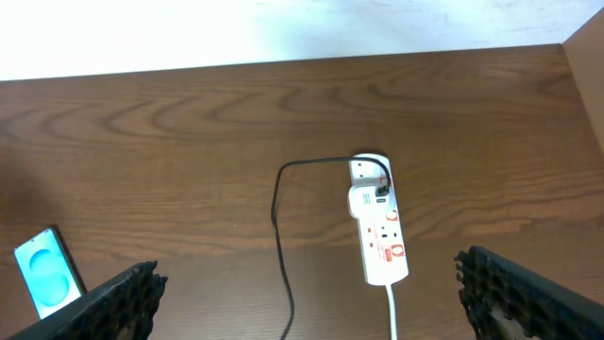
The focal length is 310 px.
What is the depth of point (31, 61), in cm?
54.7
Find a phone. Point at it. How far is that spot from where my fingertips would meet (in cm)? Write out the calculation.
Where the fingertips would meet: at (298, 281), depth ≈ 9.5 cm
Phone: at (44, 265), depth ≈ 48.8 cm
Ahead = object depth − fingertip depth = 48.8 − 9.5 = 39.3 cm
Right of the fingertips ≈ -41.0 cm
Down from the fingertips ≈ 12.2 cm
Straight-line distance = √(ahead² + right² + down²) = √(39.3² + (-41.0)² + 12.2²) = 58.1 cm
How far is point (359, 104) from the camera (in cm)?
56.8
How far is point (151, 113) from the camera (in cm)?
57.0
